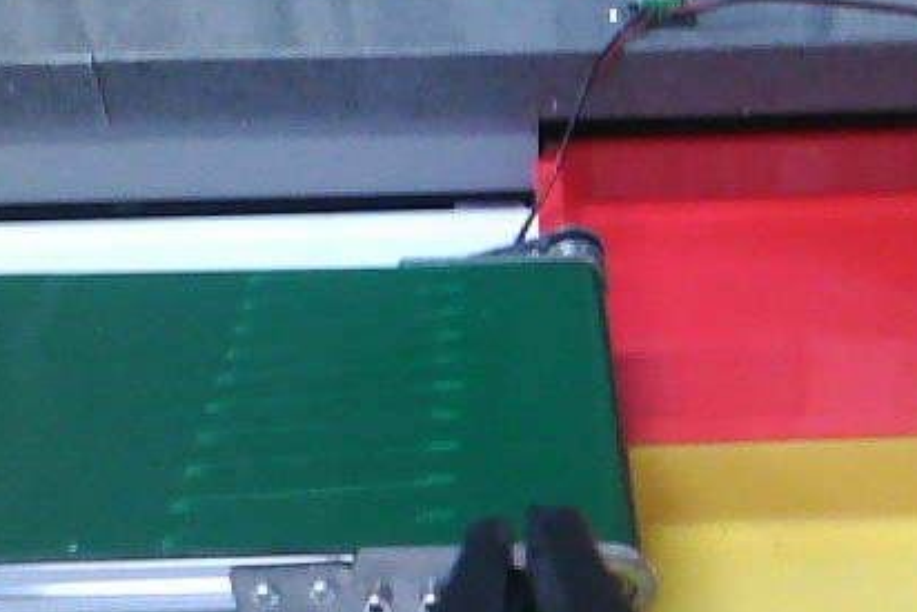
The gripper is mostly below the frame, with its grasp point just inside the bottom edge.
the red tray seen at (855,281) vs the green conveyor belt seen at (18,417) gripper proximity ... The green conveyor belt.
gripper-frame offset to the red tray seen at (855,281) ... Right 15.8 cm / down 10.4 cm / forward 39.9 cm.
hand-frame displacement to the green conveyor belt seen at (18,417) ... Left 16.2 cm / down 8.6 cm / forward 21.6 cm.
